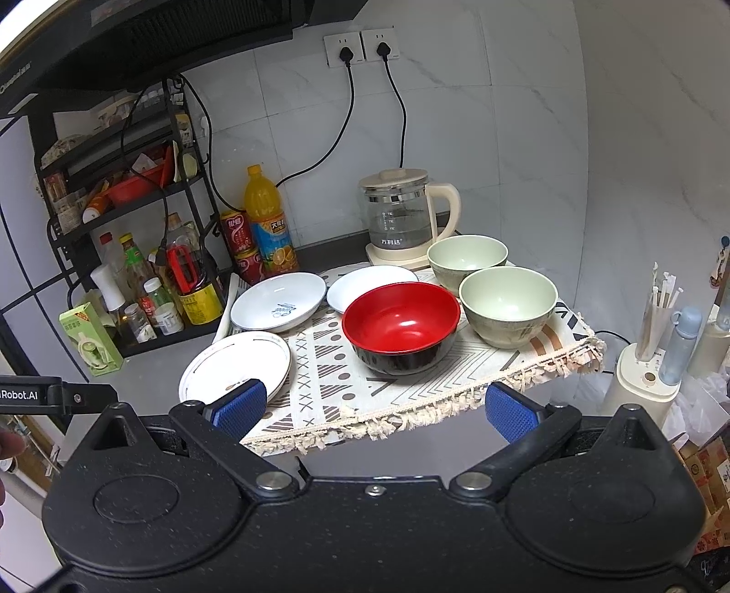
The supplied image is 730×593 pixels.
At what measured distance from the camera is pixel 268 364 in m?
0.528

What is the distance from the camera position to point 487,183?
886 mm

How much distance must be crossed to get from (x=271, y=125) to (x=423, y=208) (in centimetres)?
39.9

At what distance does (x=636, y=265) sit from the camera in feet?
2.781

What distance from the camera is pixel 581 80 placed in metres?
0.770

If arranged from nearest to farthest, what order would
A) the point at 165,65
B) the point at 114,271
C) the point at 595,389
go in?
1. the point at 165,65
2. the point at 114,271
3. the point at 595,389

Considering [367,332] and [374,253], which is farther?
[374,253]

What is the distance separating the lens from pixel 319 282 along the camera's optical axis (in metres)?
0.688

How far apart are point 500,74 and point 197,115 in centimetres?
77.8

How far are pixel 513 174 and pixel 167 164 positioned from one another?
88.6 cm

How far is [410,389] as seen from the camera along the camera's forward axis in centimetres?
45.6

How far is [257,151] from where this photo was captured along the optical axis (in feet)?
2.315

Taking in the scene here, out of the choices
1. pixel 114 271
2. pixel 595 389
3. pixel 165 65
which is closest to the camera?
pixel 165 65

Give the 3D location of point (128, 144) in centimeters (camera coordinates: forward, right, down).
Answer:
(53.3, -52.8, -33.6)

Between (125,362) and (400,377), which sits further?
(125,362)

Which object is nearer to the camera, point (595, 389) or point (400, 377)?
point (400, 377)

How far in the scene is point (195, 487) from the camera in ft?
0.160

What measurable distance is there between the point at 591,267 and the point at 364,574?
1322 millimetres

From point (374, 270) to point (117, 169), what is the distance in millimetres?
627

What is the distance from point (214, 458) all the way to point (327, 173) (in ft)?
2.607

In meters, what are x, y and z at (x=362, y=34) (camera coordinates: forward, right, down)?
(0.611, -0.027, -0.614)

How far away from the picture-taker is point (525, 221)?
0.977 metres

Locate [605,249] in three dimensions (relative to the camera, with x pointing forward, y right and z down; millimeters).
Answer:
(975, 801, -178)
